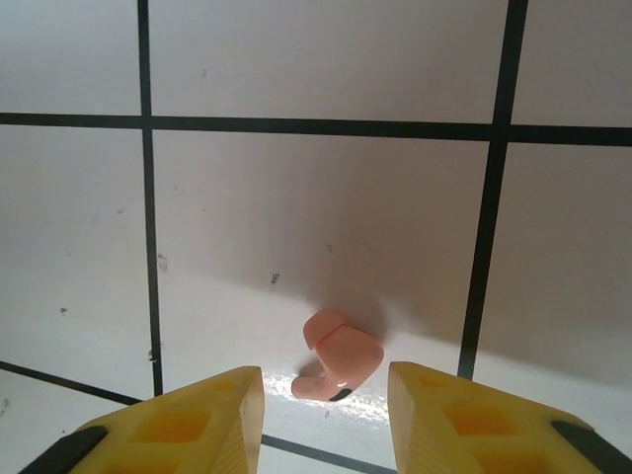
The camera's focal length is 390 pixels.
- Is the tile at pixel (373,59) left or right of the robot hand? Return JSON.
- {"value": "right"}
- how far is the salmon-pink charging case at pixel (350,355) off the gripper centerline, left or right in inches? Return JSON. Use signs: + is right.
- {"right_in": 0.3}
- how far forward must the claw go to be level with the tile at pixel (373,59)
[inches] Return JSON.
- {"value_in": 1.5}
